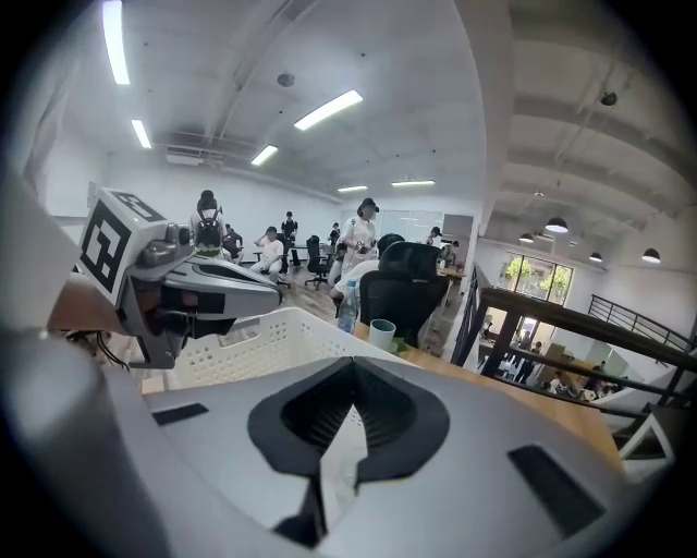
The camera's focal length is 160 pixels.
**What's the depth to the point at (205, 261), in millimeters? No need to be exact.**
143

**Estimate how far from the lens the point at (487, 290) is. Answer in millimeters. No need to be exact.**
590

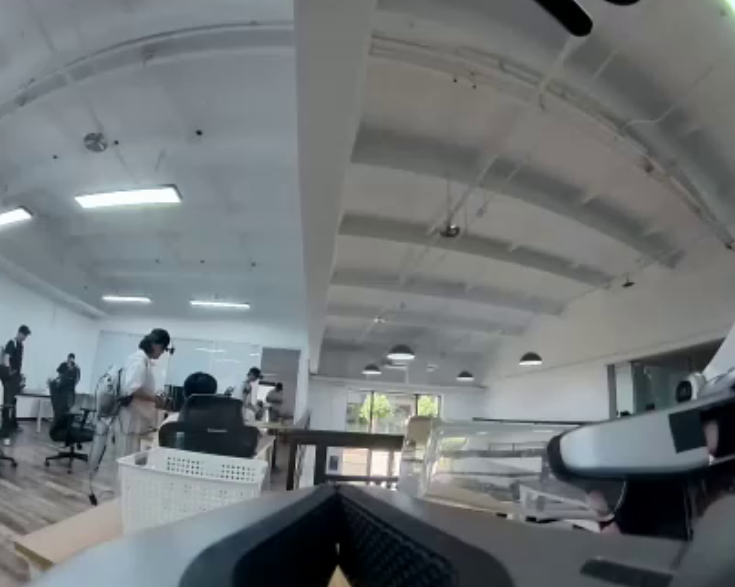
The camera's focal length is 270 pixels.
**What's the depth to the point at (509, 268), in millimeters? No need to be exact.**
4845

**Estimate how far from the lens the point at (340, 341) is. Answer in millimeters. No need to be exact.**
6087

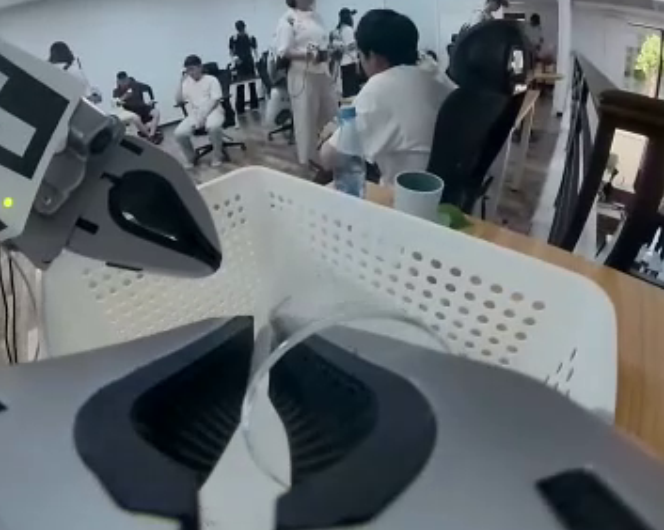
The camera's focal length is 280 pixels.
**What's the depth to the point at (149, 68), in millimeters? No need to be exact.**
3106

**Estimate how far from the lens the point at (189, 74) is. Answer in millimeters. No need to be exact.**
2554

